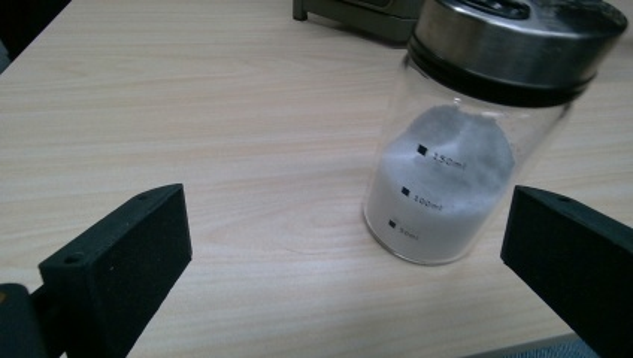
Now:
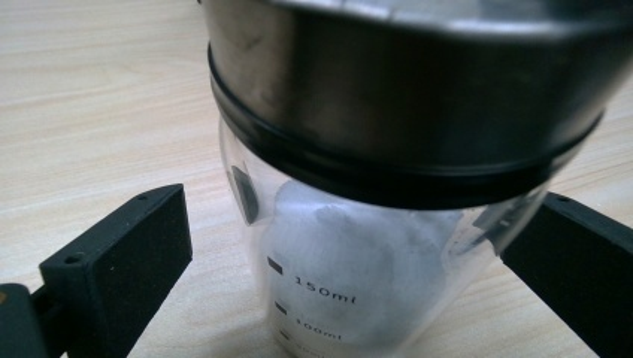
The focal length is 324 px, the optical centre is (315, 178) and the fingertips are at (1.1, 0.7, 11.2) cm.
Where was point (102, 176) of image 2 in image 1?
[242, 131]
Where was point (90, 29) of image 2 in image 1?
[215, 32]
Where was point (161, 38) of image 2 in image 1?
[268, 43]
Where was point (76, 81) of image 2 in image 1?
[210, 67]
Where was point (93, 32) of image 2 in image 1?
[218, 34]
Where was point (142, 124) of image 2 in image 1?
[261, 100]
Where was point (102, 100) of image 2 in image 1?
[230, 81]
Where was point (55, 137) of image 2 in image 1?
[200, 102]
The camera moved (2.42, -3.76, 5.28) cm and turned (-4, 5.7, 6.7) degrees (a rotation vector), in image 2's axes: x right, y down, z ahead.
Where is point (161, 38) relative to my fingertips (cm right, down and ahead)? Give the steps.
In image 1: (268, 43)
Lens distortion: small
With the camera's turn undone = (268, 43) rotated by (4, -5.7, -6.7) degrees = (215, 21)
Disparity in x = 215 − 161 = 54 px
Pixels from centre = 215 − 315 = -100 px
Depth = (focal length × move right − pixels from centre × move ahead) / disparity = (324 × 2.42 − (-100) × 5.28) / 54 = (784.08 − (-528)) / 54 = 1312.08 / 54 = 24.3 cm
Right of the camera = (x − centre x) × depth / focal length = (161 − 315) × 24.3 / 324 = -11.6 cm
Down from the camera = (y − centre y) × depth / focal length = (38 − 178) × 24.3 / 324 = -10.5 cm
Offset = (right, down, depth) − fingertips = (-11.6, -10.5, 24.3) − (1.1, 0.7, 11.2) = (-12.7, -11.2, 13.1) cm
Between the fingers? no
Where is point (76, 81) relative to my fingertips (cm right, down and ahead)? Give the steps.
In image 1: (210, 67)
Lens distortion: small
With the camera's turn undone = (210, 67) rotated by (4, -5.7, -6.7) degrees = (155, 52)
Disparity in x = 155 − 76 = 79 px
Pixels from centre = 155 − 315 = -160 px
Depth = (focal length × move right − pixels from centre × move ahead) / disparity = (324 × 2.42 − (-160) × 5.28) / 79 = (784.08 − (-844.8)) / 79 = 1628.88 / 79 = 20.6 cm
Right of the camera ≈ -15.3 cm
Down from the camera ≈ -6.3 cm
Offset = (right, down, depth) − fingertips = (-15.3, -6.3, 20.6) − (1.1, 0.7, 11.2) = (-16.4, -7.0, 9.4) cm
Between the fingers? no
